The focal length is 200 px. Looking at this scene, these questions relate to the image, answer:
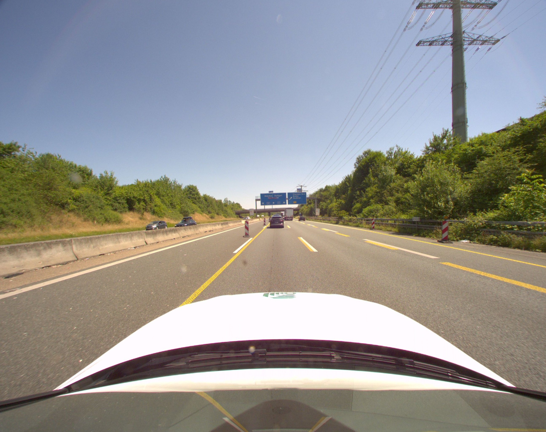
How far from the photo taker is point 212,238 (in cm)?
1498

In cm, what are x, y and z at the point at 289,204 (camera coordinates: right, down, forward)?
(446, -379, 7266)

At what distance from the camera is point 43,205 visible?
26440mm

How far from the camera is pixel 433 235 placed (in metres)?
13.7

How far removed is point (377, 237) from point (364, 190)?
30675mm

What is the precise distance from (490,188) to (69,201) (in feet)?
162

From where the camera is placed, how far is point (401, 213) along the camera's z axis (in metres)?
22.1

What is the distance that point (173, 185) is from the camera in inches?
2705

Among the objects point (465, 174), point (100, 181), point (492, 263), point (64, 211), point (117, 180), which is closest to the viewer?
point (492, 263)

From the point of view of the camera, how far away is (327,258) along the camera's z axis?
287 inches

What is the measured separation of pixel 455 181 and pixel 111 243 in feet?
71.3

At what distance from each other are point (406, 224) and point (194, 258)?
16755mm

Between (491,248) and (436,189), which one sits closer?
(491,248)

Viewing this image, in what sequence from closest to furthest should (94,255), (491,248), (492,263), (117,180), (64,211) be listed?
(492,263)
(94,255)
(491,248)
(64,211)
(117,180)

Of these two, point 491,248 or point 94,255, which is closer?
point 94,255

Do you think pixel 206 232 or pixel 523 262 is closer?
pixel 523 262

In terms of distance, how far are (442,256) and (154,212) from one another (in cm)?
5930

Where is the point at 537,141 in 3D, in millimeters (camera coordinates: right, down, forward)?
(17326, -4820, 13585)

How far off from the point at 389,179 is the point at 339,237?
20.4 m

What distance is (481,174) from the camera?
47.7 feet

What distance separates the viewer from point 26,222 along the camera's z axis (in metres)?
24.3

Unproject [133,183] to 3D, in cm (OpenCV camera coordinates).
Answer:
(-3822, -829, 5431)

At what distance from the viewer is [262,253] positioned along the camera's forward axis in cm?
819
